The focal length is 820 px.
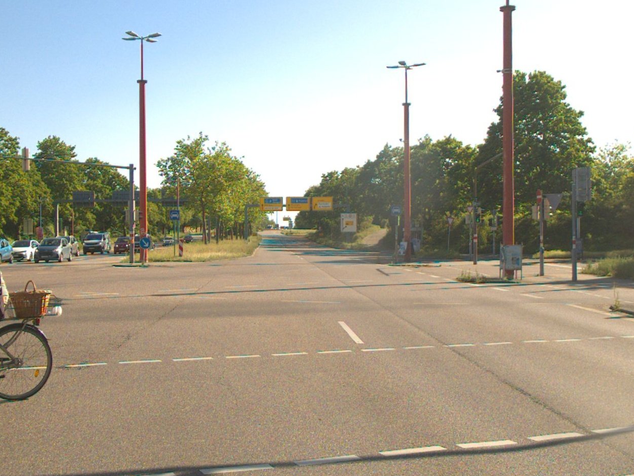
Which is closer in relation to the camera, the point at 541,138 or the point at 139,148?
the point at 139,148

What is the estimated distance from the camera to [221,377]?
367 inches

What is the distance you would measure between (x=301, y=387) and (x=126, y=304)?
10.5 metres

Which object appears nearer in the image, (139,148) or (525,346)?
(525,346)

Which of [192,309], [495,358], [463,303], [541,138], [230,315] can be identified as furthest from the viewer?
[541,138]

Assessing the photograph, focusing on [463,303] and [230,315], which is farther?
[463,303]

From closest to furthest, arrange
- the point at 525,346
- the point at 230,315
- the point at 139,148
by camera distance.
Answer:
the point at 525,346
the point at 230,315
the point at 139,148

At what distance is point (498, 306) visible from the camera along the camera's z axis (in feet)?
62.3

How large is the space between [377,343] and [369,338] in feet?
1.91

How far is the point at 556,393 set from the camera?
8.70m

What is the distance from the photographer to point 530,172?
7031 cm

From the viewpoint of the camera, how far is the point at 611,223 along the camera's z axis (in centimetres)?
6922

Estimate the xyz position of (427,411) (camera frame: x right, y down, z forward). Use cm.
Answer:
(100, 150, 752)

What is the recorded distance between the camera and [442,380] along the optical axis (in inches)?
369

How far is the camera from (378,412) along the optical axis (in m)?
7.59

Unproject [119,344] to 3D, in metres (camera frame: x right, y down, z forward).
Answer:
(-2.90, 1.49, 11.87)

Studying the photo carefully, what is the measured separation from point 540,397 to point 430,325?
6461 mm

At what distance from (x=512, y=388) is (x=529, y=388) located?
21 centimetres

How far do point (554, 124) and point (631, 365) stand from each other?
56341mm

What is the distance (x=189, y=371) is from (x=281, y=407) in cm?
224

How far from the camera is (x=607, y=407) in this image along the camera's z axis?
795 centimetres

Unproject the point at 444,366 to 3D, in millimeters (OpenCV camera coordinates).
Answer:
(1572, 1518, 10280)

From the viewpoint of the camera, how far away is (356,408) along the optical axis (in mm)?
7723
